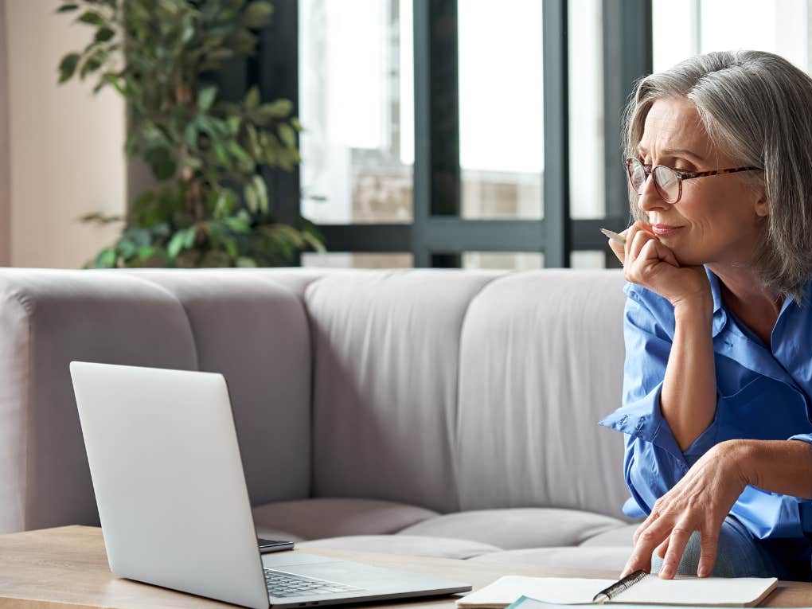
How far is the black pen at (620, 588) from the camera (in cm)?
292.1
